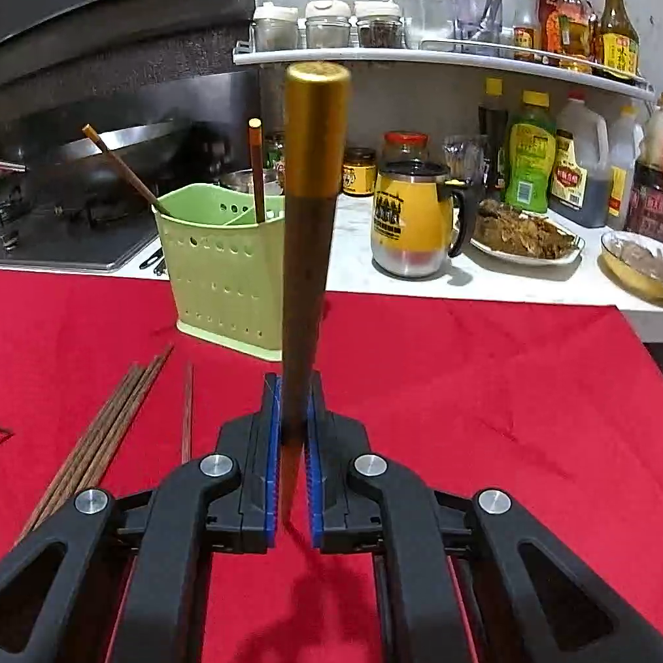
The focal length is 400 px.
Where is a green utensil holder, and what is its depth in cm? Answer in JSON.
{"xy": [221, 257], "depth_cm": 33.3}
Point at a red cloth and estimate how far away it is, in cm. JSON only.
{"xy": [552, 405], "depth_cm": 27.7}
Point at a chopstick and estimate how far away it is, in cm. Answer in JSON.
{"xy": [116, 160], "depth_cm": 29.6}
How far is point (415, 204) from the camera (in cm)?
43.0
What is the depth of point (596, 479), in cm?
20.7
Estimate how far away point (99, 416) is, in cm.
30.0
